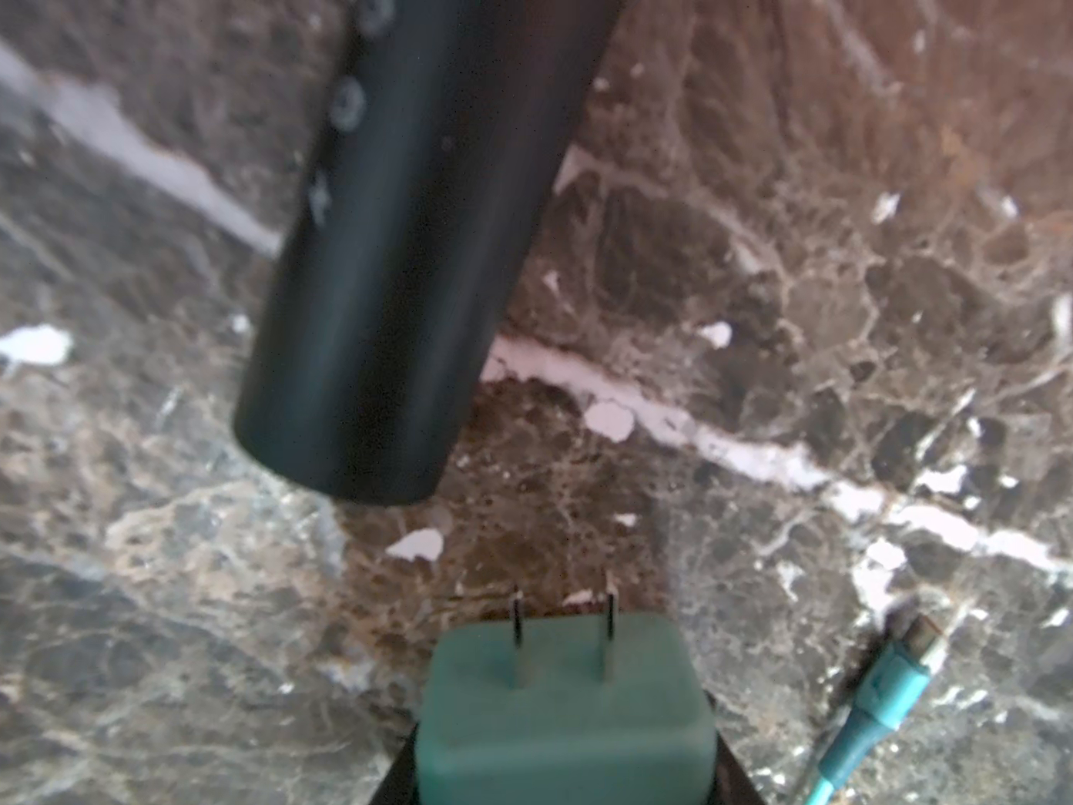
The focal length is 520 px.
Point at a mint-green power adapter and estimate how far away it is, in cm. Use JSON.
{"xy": [567, 739], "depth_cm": 7.0}
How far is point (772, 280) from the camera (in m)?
0.080
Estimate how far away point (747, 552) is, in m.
0.096
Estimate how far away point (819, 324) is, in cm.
8.4
